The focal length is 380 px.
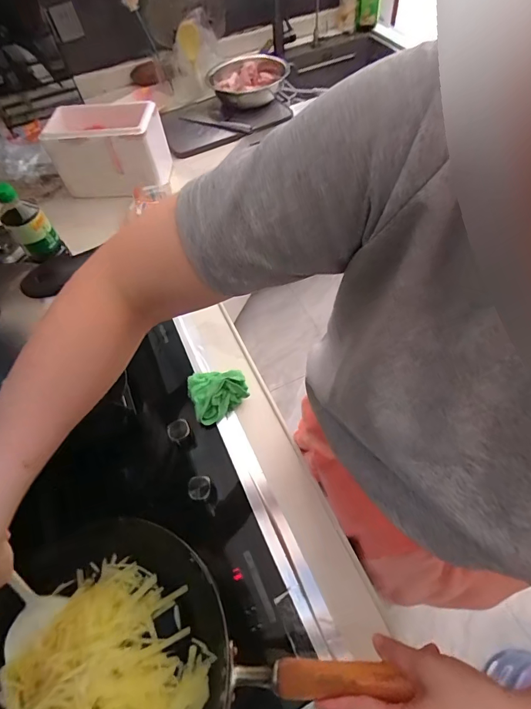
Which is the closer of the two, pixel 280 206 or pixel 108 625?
pixel 280 206

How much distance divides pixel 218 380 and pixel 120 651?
0.416 m

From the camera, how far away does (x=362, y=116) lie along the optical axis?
0.689ft

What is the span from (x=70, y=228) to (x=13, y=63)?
0.778 metres

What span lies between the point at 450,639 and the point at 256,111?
1680mm

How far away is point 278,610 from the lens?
0.533m

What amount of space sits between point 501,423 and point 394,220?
14.3 centimetres

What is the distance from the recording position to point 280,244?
253 millimetres

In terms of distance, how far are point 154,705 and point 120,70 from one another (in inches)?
69.47

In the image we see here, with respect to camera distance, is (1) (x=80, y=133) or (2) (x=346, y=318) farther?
(1) (x=80, y=133)

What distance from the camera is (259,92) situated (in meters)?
1.260

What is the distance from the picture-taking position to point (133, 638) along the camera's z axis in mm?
461

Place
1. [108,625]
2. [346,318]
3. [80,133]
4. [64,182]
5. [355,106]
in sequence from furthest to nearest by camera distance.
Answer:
[64,182]
[80,133]
[108,625]
[346,318]
[355,106]

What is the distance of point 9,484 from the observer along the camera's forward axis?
0.277 meters

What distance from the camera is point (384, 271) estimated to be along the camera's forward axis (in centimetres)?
23.5

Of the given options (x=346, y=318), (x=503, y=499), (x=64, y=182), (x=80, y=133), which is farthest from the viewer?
(x=64, y=182)

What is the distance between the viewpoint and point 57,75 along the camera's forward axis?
1.382 meters

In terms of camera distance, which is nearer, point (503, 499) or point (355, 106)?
point (355, 106)

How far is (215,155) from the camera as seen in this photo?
3.901ft

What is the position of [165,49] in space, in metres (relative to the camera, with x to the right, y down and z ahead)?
(-0.367, -1.125, 1.422)

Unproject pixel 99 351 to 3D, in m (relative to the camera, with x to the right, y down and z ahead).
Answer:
(-0.129, -0.002, 0.294)

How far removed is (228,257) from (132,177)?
96.3 cm

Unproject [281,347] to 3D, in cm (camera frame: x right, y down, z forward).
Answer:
(6.9, -3.1, 165.3)
